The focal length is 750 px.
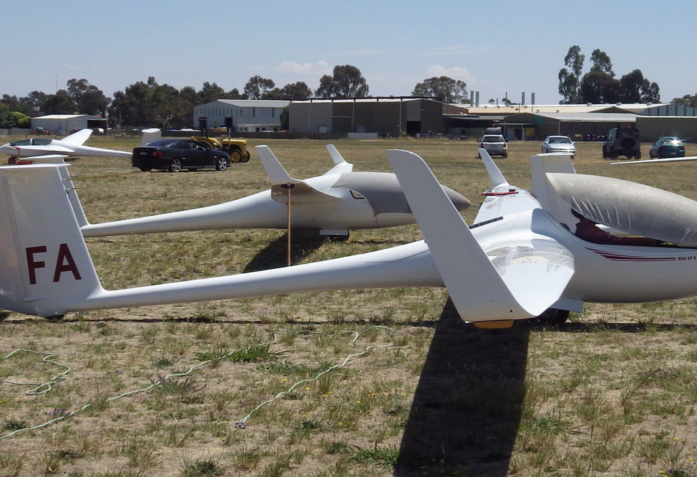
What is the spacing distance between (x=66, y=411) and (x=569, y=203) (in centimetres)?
574

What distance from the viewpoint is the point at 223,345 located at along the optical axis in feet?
27.9

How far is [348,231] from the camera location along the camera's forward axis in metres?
15.2

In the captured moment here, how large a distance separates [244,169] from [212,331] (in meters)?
28.2

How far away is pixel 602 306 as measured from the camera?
33.3ft

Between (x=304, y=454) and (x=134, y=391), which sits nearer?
(x=304, y=454)

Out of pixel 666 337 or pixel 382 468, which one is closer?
pixel 382 468

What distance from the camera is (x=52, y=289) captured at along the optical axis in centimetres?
917

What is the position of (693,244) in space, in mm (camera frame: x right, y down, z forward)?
(3902, 65, 8213)

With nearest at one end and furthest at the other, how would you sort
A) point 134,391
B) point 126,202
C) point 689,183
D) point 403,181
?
1. point 403,181
2. point 134,391
3. point 126,202
4. point 689,183

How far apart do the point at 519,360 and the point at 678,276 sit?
7.01 ft

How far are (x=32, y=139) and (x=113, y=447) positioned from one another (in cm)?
3994

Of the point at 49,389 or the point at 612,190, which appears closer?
the point at 49,389

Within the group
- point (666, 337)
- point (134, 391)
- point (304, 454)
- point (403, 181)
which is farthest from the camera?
point (666, 337)

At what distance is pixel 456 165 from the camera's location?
4003cm

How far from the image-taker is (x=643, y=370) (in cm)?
727

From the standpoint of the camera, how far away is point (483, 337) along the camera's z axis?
8.67 meters

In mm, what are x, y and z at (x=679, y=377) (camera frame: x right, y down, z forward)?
(3202, 1347, 7016)

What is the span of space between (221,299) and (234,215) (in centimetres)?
552

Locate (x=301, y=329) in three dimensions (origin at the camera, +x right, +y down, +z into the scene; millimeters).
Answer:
(-579, 1123, 9249)

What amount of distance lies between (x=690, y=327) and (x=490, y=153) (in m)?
42.0

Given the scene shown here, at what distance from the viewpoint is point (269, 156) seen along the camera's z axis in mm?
13047

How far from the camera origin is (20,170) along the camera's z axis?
858 centimetres
